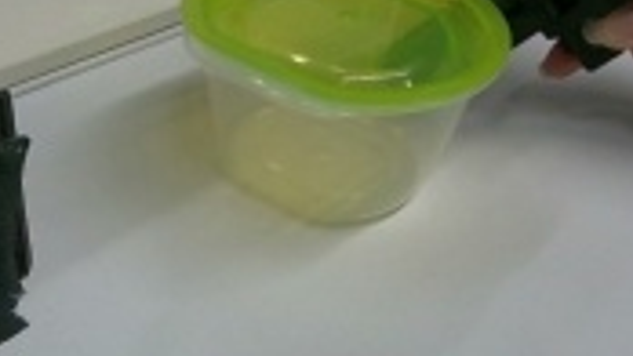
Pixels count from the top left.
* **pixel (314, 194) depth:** 25.5 centimeters.
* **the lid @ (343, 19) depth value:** 28.3 centimeters.
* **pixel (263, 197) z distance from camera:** 26.8 centimeters.
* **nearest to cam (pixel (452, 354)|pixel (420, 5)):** Pixel (452, 354).
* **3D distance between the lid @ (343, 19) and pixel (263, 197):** 7.1 centimeters.
